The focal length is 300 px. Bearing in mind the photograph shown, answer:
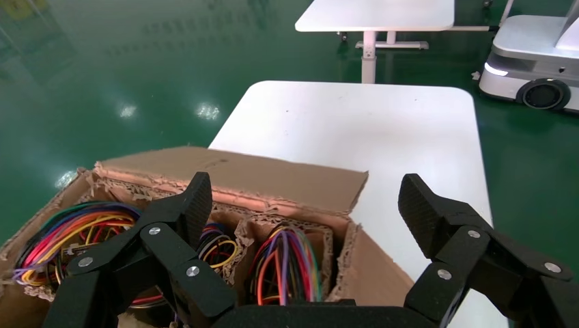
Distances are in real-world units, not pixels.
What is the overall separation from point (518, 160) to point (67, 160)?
7.709 ft

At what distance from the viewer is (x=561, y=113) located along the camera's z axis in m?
1.479

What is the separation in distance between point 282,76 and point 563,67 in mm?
1498

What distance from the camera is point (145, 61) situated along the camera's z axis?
2.384m

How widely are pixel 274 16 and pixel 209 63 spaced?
894 millimetres

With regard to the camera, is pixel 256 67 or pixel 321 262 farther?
pixel 256 67

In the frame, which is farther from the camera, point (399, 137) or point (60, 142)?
point (60, 142)

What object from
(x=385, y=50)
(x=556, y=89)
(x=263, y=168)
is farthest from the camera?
(x=385, y=50)

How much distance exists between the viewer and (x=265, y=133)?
0.685 metres

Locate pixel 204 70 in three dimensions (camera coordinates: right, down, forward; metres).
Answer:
(-0.647, -0.736, 2.237)

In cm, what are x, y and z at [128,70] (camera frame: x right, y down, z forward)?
(-127.3, -76.6, 231.6)

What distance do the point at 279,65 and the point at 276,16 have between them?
2.866 feet

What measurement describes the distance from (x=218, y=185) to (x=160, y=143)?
5.413 feet

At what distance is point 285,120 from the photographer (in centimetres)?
70.8

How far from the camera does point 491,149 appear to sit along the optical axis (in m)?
1.376

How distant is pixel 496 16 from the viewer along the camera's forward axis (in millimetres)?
2093

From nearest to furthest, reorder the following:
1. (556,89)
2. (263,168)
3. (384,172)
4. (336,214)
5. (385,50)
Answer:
(336,214), (263,168), (384,172), (556,89), (385,50)

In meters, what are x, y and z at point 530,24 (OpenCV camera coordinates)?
(1.206, -0.721, 1.481)

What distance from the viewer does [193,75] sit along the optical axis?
2200 millimetres

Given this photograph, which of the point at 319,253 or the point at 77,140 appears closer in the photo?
the point at 319,253

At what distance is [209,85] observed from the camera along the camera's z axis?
2.092m

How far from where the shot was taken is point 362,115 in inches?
27.55

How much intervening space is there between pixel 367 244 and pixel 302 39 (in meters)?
2.465
